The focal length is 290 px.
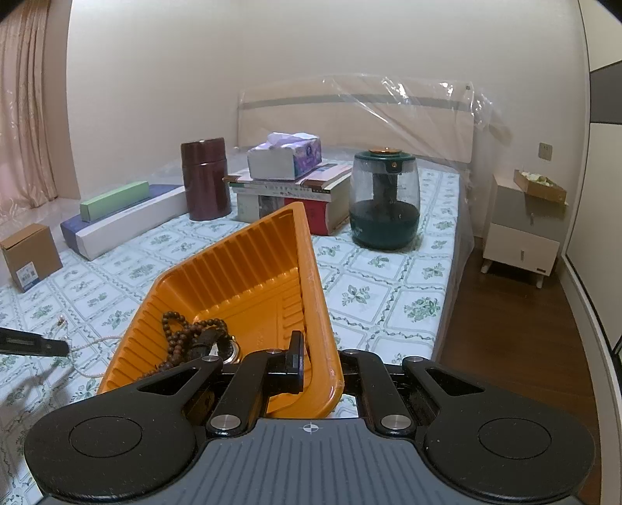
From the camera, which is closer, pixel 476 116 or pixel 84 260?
pixel 84 260

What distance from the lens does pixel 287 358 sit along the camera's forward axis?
10.1 centimetres

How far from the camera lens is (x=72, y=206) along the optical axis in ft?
3.238

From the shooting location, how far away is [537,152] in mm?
1131

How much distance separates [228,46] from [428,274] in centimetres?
202.1

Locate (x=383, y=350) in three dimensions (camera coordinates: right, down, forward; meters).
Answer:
(0.074, 0.083, 0.281)

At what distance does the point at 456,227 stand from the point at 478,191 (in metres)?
1.074

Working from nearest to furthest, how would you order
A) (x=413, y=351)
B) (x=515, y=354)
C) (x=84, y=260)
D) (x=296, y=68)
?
1. (x=413, y=351)
2. (x=84, y=260)
3. (x=515, y=354)
4. (x=296, y=68)

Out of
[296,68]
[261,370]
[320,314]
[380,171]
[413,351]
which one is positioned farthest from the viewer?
[296,68]

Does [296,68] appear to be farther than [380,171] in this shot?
Yes

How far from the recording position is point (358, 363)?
95 mm

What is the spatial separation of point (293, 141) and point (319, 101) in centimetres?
130.3

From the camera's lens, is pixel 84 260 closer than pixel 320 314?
No

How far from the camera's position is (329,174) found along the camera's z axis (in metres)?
0.525

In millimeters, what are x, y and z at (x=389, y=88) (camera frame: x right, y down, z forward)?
(431, -988, 1337)

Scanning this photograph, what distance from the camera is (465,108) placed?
3.867ft

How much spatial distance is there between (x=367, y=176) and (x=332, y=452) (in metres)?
0.437

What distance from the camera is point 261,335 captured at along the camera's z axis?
0.247 meters

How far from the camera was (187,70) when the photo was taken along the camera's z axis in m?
1.336

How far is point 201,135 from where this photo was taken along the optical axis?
5.355 feet

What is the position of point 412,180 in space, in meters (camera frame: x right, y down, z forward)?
(0.161, -0.139, 0.427)

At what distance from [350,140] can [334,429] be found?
1.686 metres

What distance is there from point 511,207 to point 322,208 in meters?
1.086
